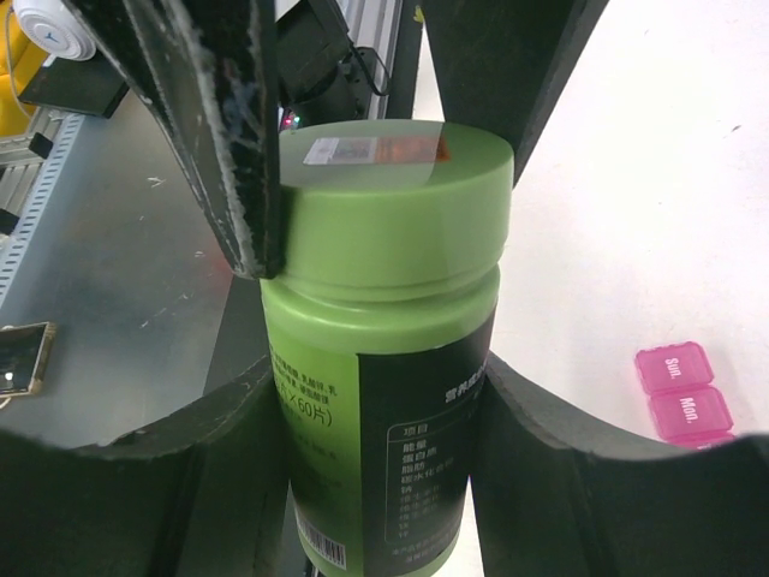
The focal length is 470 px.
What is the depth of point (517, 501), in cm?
8.8
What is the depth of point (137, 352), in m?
0.465
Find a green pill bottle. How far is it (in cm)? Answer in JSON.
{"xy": [380, 305], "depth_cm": 8.1}
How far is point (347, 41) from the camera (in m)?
0.388
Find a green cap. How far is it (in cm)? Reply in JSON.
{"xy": [399, 203], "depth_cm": 7.1}
